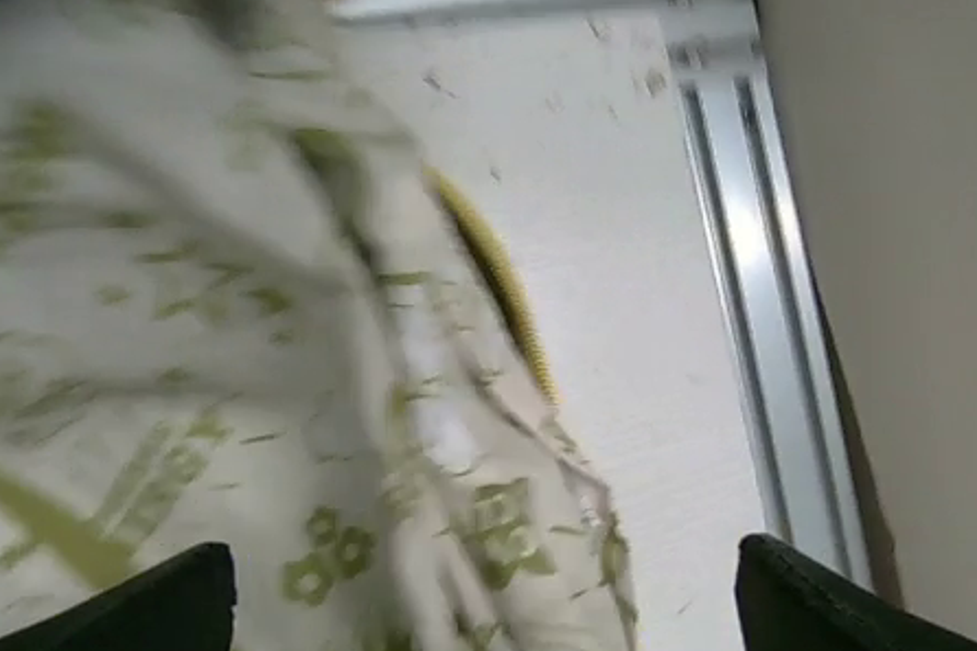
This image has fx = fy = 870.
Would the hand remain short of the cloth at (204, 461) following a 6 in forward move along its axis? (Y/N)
N

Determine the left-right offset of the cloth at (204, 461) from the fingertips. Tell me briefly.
It's 3.5 in to the left.

